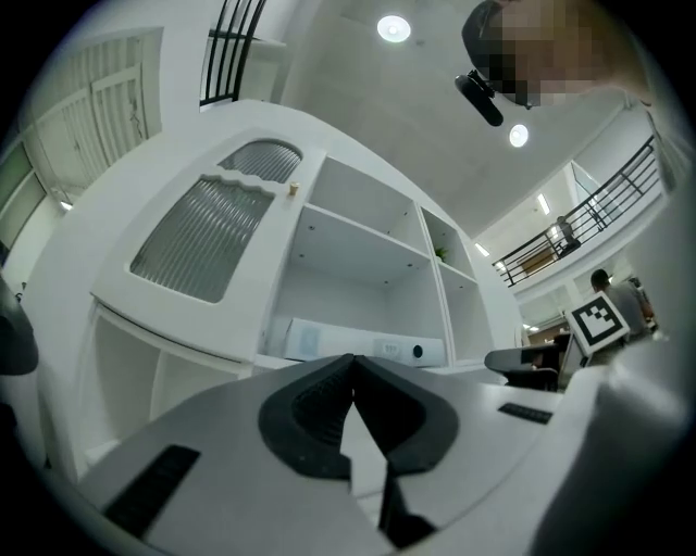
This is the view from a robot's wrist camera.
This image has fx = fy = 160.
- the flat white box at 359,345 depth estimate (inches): 9.5
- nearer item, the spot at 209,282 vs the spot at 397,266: spot at 209,282
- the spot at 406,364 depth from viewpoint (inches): 10.3
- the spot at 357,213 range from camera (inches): 26.9
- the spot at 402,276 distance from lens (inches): 21.3
